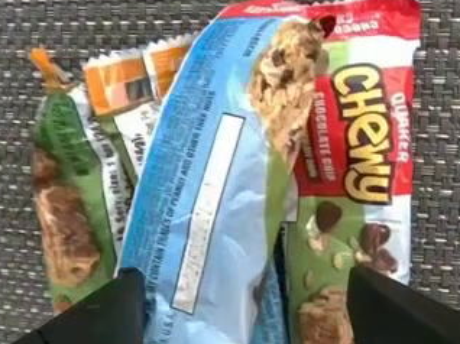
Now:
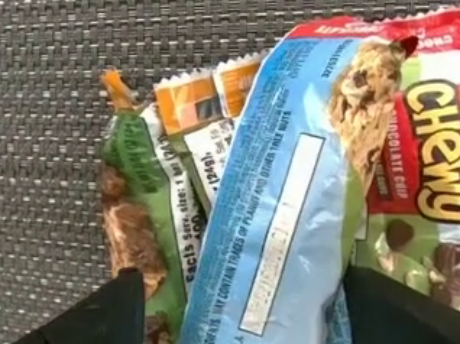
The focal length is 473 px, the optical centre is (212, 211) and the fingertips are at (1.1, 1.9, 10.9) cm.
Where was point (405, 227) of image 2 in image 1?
[334, 209]
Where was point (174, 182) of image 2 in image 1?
[105, 164]
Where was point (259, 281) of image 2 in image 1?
[187, 261]
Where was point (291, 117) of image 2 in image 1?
[215, 97]
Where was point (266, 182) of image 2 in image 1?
[192, 163]
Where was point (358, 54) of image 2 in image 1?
[277, 33]
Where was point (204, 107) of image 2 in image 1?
[135, 88]
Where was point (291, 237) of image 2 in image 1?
[214, 217]
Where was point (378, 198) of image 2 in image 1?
[308, 181]
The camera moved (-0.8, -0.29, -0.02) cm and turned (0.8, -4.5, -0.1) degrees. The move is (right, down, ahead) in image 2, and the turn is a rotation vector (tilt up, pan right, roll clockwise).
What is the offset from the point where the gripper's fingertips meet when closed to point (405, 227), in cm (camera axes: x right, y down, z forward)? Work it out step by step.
In image 1: (334, 209)
Lens distortion: small
Corrected for the turn = (334, 209) rotated by (-0.8, 4.5, 0.1) degrees = (375, 216)
Parallax in x = 375 − 405 = -30 px
Pixels from centre = 375 − 212 = 163 px
Depth = (focal length × move right − pixels from centre × move ahead) / parallax = (473 × (-0.8) − 163 × (-0.02)) / (-30) = (-378.4 − (-3.26)) / (-30) = -375.14 / (-30) = 12.5 cm
Right of the camera = (x − centre x) × depth / focal length = (405 − 212) × 12.5 / 473 = 5.1 cm
Down from the camera = (y − centre y) × depth / focal length = (227 − 211) × 12.5 / 473 = 0.4 cm
Offset = (right, down, depth) − fingertips = (5.1, 0.4, 12.5) − (1.1, 1.9, 10.9) = (4.0, -1.5, 1.6) cm
Between the fingers? no
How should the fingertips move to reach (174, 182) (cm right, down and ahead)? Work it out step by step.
In image 1: (105, 164)
Lens distortion: small
Corrected for the turn = (105, 164) rotated by (-0.8, 4.5, 0.1) degrees = (144, 171)
Parallax in x = 144 − 174 = -30 px
Pixels from centre = 144 − 212 = -68 px
Depth = (focal length × move right − pixels from centre × move ahead) / parallax = (473 × (-0.8) − (-68) × (-0.02)) / (-30) = (-378.4 − 1.36) / (-30) = -379.76 / (-30) = 12.7 cm
Right of the camera = (x − centre x) × depth / focal length = (174 − 212) × 12.7 / 473 = -1.0 cm
Down from the camera = (y − centre y) × depth / focal length = (182 − 211) × 12.7 / 473 = -0.8 cm
Offset = (right, down, depth) − fingertips = (-1.0, -0.8, 12.7) − (1.1, 1.9, 10.9) = (-2.1, -2.7, 1.8) cm
Between the fingers? no
